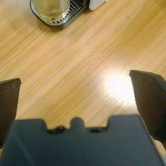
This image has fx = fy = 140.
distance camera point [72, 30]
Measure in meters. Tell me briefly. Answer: From the lens, point [72, 30] is about 0.296 m away.
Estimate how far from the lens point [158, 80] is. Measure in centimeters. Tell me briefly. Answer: Point [158, 80] appears at a camera distance of 9.2 cm.
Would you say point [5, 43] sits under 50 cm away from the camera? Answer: Yes.
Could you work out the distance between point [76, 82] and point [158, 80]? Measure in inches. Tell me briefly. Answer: The distance separating point [76, 82] and point [158, 80] is roughly 7.7 in.
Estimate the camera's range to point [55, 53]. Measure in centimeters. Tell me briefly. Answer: The distance between the lens and point [55, 53] is 28.3 cm.
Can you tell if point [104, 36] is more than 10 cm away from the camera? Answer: Yes.
